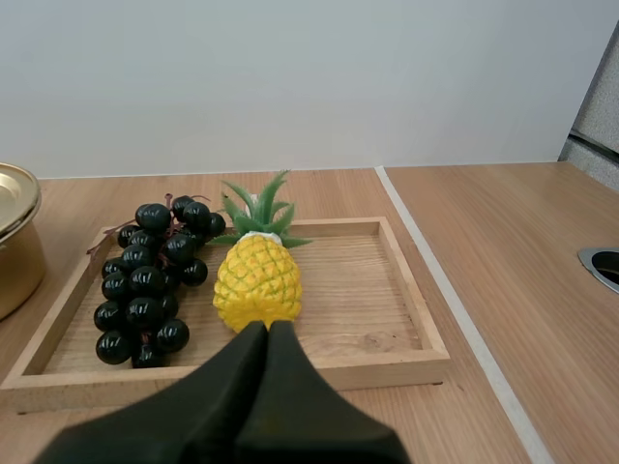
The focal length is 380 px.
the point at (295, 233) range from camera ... 35.0cm
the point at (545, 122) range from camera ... 48.5cm
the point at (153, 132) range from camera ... 44.1cm
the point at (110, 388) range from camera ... 21.7cm
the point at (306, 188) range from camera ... 44.9cm
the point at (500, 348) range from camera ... 26.4cm
